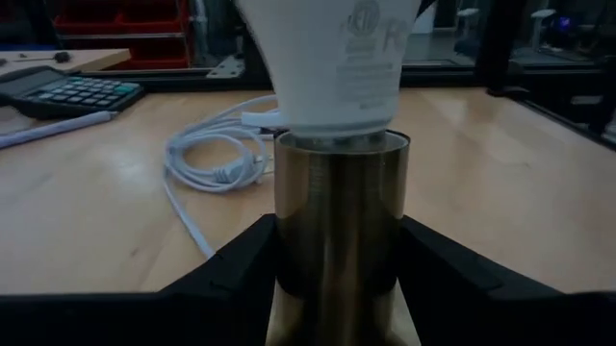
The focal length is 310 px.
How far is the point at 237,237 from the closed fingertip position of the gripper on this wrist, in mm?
40

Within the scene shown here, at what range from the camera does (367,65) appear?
69 millimetres

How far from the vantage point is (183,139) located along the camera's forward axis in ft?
0.96

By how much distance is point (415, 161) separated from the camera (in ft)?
0.91

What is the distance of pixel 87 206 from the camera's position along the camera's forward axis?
226mm

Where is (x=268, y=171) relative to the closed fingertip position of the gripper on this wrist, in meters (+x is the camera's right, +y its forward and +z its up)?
(-0.046, 0.154, 0.022)

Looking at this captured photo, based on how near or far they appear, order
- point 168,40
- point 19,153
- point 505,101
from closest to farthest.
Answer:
1. point 19,153
2. point 505,101
3. point 168,40

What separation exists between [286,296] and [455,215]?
15.6cm

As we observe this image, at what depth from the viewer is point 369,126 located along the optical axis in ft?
0.25

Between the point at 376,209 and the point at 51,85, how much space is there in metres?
0.52

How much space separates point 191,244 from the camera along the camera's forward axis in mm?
188

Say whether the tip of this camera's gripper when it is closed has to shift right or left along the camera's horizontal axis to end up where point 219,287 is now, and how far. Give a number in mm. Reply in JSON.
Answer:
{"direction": "left", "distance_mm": 27}

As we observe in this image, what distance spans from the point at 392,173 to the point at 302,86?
1.23 inches

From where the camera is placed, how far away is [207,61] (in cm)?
312.5

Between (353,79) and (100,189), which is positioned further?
(100,189)

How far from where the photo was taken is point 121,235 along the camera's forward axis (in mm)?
196

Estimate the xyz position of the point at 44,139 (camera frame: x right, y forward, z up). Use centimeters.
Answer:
(-28.8, 33.4, 3.8)

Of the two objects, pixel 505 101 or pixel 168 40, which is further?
pixel 168 40

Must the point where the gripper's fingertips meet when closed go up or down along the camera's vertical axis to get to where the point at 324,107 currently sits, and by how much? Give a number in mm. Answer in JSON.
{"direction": "up", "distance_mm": 35}

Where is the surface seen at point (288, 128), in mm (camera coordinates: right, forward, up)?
(-6, 81, 12)

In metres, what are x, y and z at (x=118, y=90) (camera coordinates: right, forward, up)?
(-0.272, 0.438, 0.120)

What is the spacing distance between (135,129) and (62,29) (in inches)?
132.26

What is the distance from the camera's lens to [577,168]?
0.26m

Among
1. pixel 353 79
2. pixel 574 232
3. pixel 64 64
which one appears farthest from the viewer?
pixel 64 64

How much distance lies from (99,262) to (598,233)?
300 millimetres

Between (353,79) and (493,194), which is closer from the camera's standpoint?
(353,79)

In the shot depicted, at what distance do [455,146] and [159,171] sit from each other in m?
0.28
